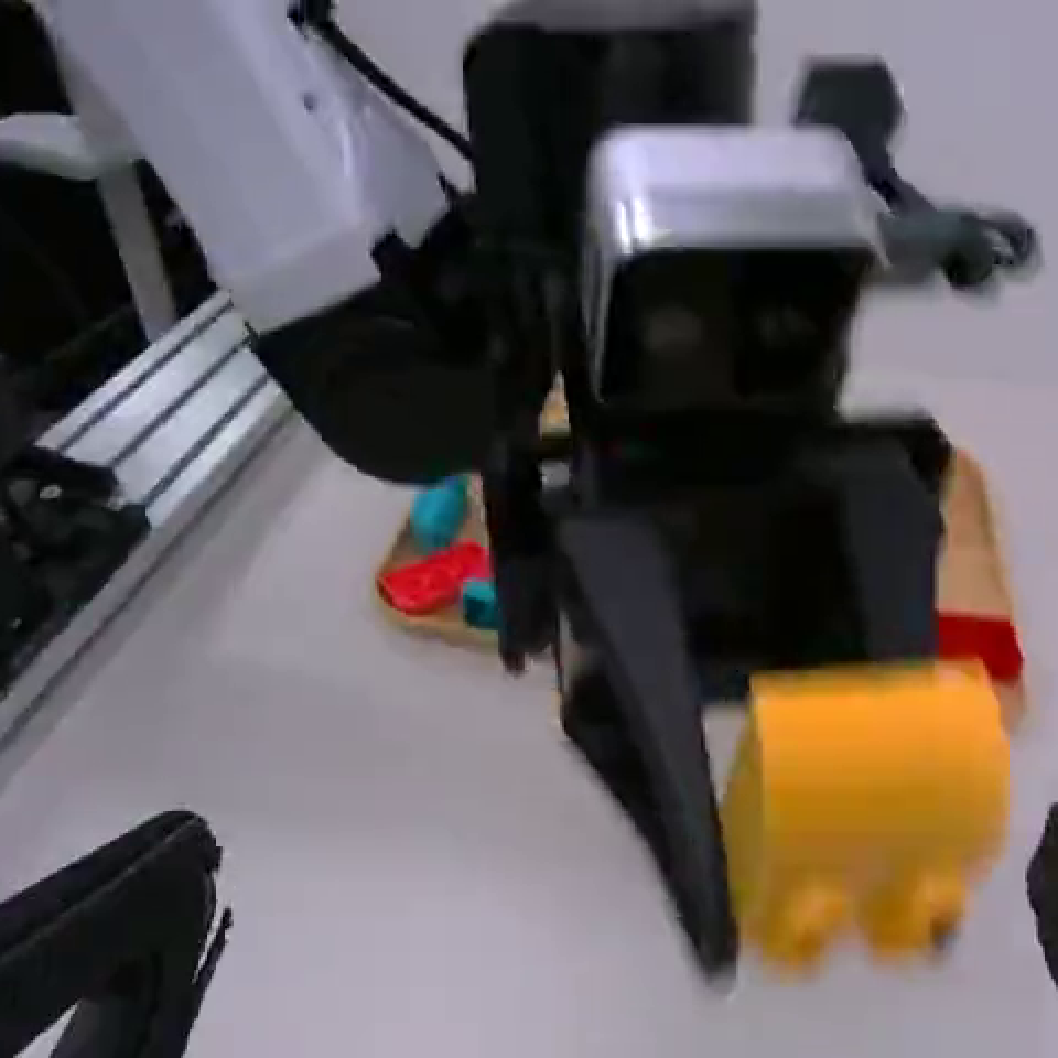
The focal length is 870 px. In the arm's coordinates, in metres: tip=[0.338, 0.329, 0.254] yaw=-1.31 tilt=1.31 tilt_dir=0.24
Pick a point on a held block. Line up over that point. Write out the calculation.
Held block: pixel (876, 796)
Going straight down, the gripper lands: below the image
Gap right in the image ≈ 0.031 m
Gap up in the image ≈ 0.010 m
Image right, in the arm's axes = (cos(yaw), sin(yaw)) = (cos(-1.31), sin(-1.31)) = (0.258, -0.966)
Image up, in the arm's axes = (-sin(yaw), cos(yaw)) = (0.966, 0.258)
Move = gap right · image right + gap up · image up = 0.031 · (0.258, -0.966) + 0.010 · (0.966, 0.258) = (0.018, -0.027) m
New position = tip + move = (0.338, 0.329) + (0.018, -0.027) = (0.356, 0.302) m
Distance to move = √(0.018² + (-0.027)²) = 0.032 m
Lined up to begin with (within 0.02 m)? 0.032 ≥ 0.02, so no
